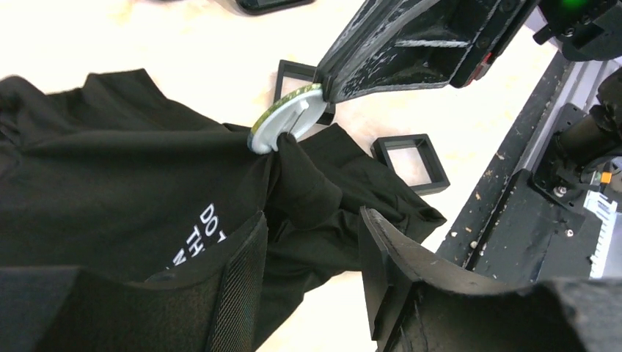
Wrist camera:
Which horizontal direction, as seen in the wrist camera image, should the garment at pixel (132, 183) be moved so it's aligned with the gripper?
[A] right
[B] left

[A]

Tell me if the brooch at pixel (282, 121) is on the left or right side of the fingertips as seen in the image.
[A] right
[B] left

[B]

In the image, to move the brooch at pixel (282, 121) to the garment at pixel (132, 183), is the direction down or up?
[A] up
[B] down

[B]

